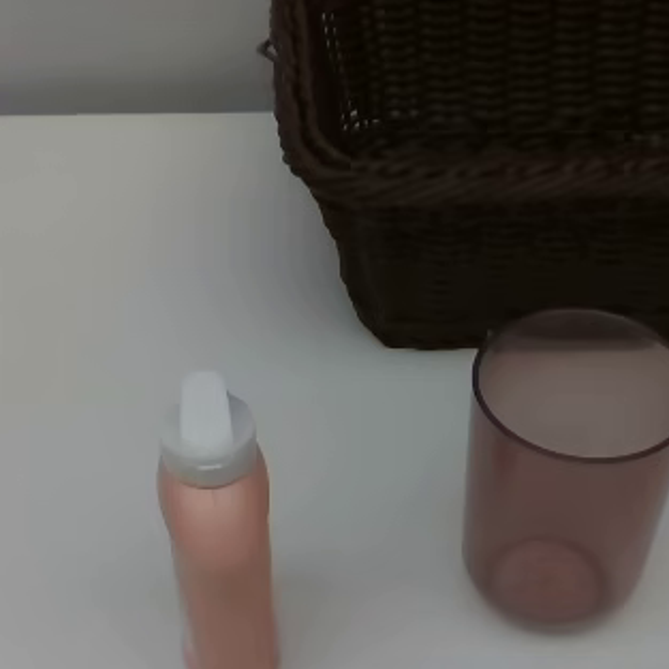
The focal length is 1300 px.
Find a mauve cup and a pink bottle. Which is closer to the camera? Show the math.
Mauve cup: at (586, 398), depth ≈ 43.8 cm
Pink bottle: at (214, 484), depth ≈ 37.3 cm
Comparison: 37.3 < 43.8
Closer: pink bottle
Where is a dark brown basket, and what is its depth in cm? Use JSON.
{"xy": [481, 142], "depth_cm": 64.6}
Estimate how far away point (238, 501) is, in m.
0.377
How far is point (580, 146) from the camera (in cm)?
64.6
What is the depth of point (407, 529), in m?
0.492
